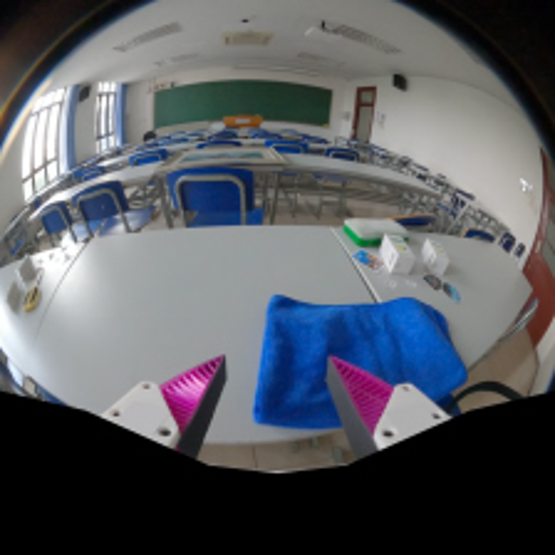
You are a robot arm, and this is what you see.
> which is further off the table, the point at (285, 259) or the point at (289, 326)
the point at (289, 326)
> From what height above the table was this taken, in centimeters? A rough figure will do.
roughly 22 centimetres
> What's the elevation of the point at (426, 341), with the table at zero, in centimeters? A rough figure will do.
roughly 3 centimetres
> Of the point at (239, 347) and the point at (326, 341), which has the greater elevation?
the point at (326, 341)
